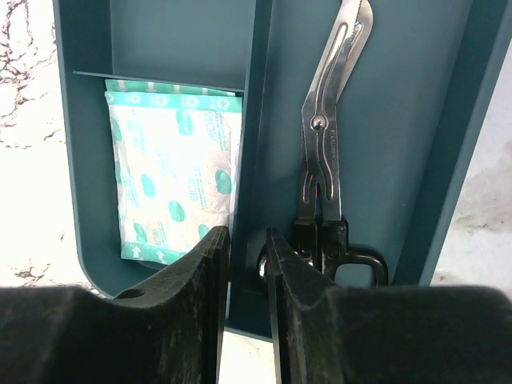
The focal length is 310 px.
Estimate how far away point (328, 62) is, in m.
0.125
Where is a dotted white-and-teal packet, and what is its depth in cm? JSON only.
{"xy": [177, 132], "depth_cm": 13.6}
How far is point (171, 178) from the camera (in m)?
0.144
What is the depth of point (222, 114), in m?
0.129
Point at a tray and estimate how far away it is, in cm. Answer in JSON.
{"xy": [413, 106], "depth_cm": 12.4}
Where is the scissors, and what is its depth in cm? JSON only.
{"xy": [321, 242], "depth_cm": 14.6}
